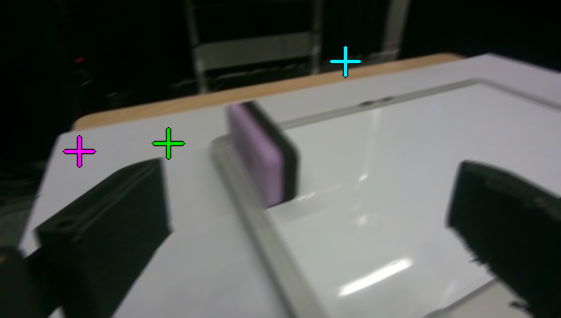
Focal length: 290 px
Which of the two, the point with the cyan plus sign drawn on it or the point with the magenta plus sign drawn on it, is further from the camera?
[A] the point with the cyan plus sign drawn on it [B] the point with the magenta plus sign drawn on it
[A]
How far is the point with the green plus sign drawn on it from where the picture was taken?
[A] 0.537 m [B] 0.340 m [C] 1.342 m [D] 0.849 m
[B]
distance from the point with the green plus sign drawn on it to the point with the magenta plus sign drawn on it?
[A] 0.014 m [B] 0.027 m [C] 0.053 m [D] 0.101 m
[D]
